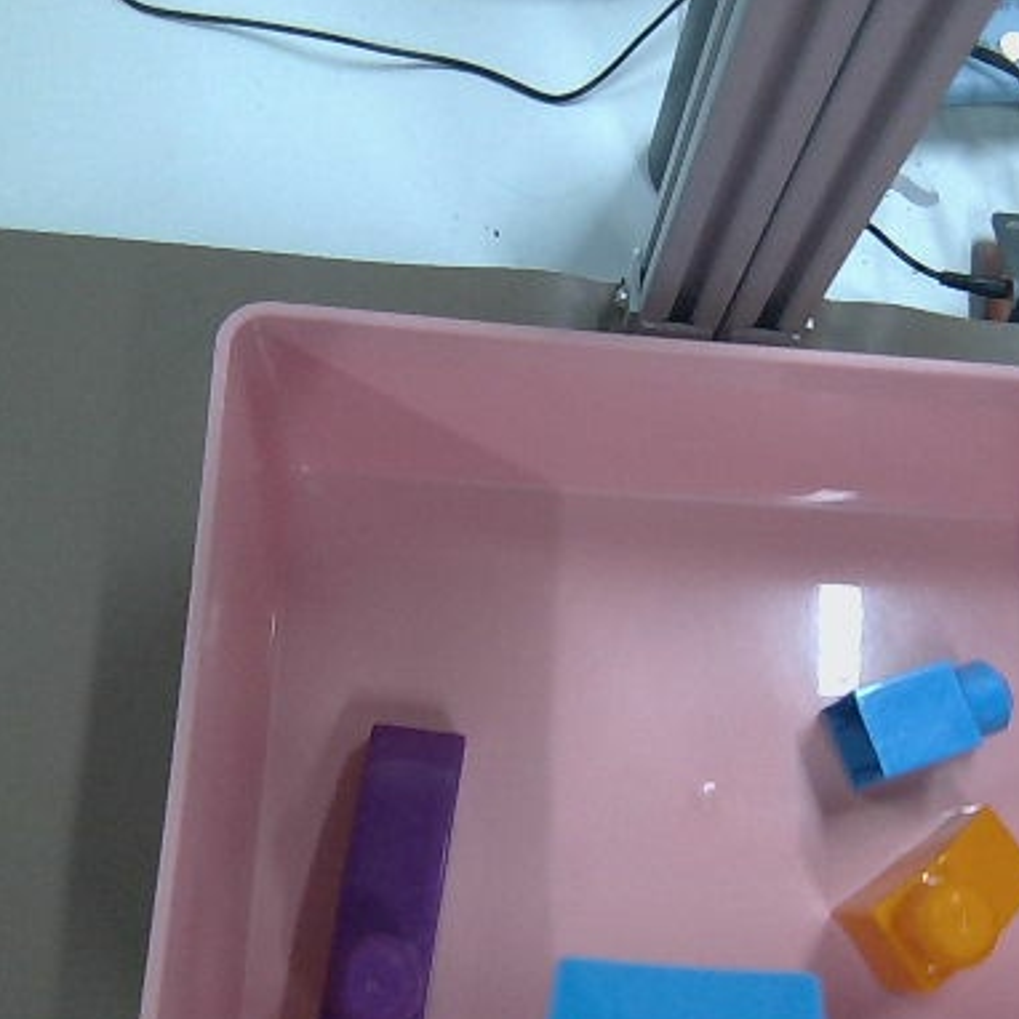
Q: Planning a pinch grasp on the small blue cube at [926, 716]: how wide is it in inches? Use a full sentence.
A: Edge to edge, the small blue cube at [926, 716] spans 1.2 in.
Q: Please tell me how long the small blue cube at [926, 716] is. [inches] Use a full sentence.
A: From one end to the other, the small blue cube at [926, 716] is roughly 2.4 in.
Q: How far from the camera would you say the small blue cube at [926, 716] is in inches? Use a full sentence.
A: Seen from the camera, the small blue cube at [926, 716] lies at a depth of 16.5 in.
